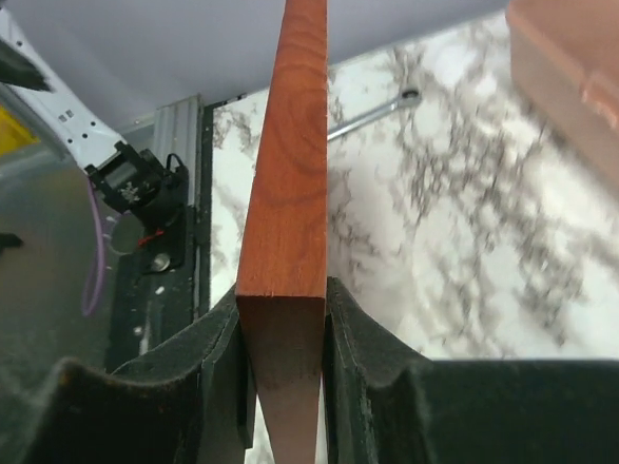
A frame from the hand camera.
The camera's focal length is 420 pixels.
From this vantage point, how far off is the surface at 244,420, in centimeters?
10.4cm
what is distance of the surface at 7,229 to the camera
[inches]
29.9in
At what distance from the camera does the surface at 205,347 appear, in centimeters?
8.4cm
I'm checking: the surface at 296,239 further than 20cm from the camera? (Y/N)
N
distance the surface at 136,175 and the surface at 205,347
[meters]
0.516m
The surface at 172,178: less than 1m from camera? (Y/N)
Y
